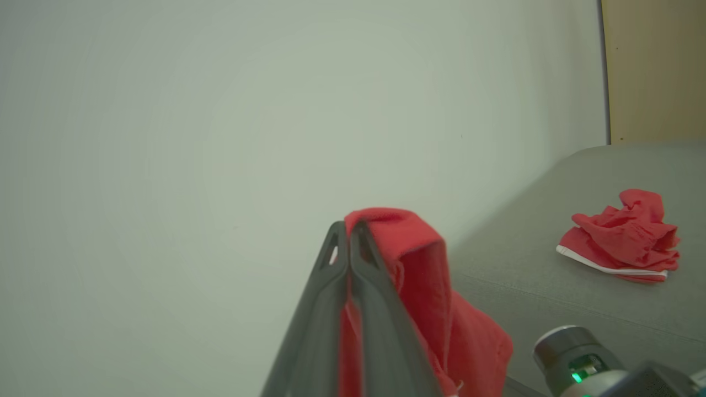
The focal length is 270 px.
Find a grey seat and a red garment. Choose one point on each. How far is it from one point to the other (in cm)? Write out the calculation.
Grey seat: at (535, 290), depth ≈ 48.4 cm
Red garment: at (621, 240), depth ≈ 38.9 cm
Difference in the image plane ≈ 12.8 cm
Depth difference = 48.4 - 38.9 = 9.5 cm
Straight-line distance = √(difference in the image plane² + depth difference²) = √(12.8² + 9.5²) = 15.9 cm
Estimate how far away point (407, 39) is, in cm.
62.5
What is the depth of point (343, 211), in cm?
57.3
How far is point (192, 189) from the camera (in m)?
0.42
